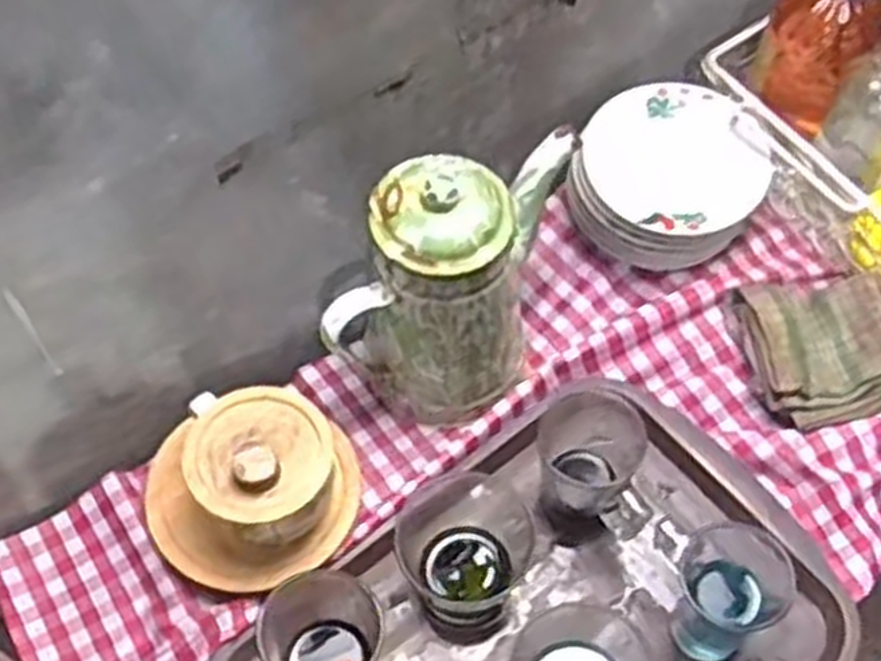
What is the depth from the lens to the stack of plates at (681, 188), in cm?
86.7
